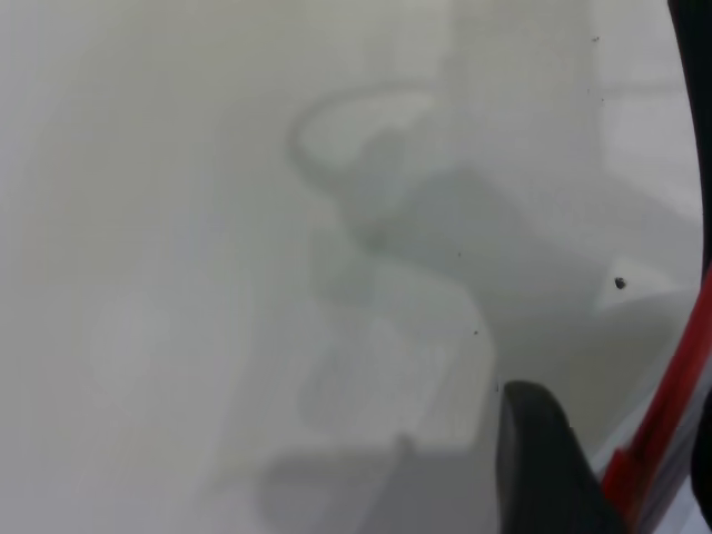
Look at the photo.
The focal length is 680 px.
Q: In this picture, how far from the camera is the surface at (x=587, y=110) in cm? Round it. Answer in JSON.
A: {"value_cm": 28}
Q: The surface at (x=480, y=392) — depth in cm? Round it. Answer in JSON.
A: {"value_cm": 25}
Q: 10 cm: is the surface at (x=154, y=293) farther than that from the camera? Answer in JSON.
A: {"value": true}
